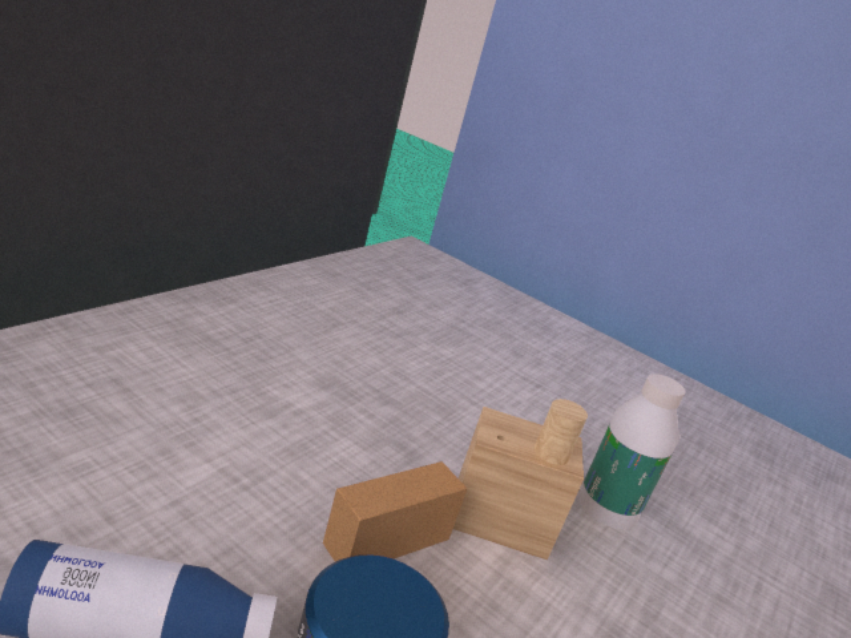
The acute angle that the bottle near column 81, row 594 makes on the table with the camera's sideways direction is 1 deg.
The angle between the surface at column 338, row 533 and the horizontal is 90 deg.
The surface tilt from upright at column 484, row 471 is 0 deg.
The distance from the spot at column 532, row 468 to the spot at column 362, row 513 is 127 mm.
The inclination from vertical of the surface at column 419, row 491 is 90 deg.
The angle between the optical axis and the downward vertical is 64 deg.
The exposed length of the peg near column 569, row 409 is 39 mm.
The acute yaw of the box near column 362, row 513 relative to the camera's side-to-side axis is 35 deg.
